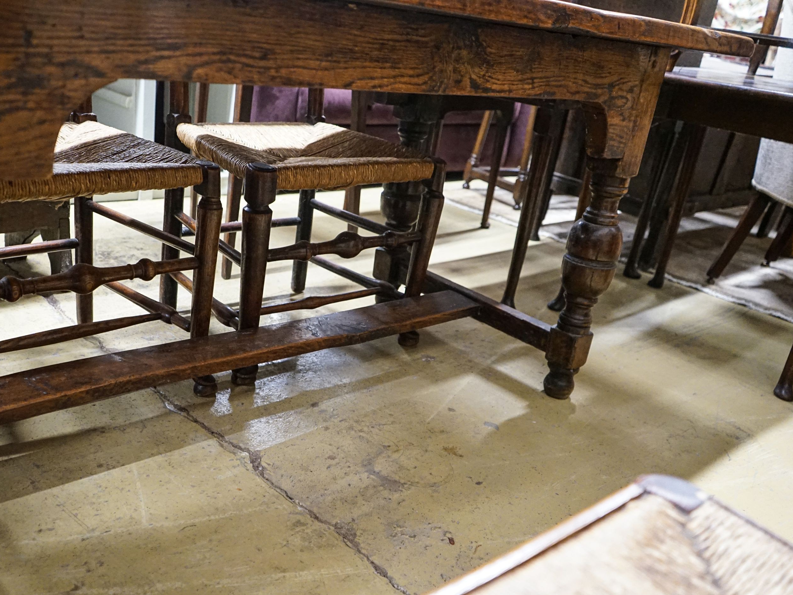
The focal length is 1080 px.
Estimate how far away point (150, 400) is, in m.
2.205
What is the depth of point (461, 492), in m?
2.037
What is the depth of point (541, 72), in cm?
196.5
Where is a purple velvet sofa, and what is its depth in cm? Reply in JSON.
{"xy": [387, 123], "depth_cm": 430.2}
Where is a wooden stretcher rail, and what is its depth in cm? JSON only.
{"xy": [200, 356], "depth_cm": 207.7}
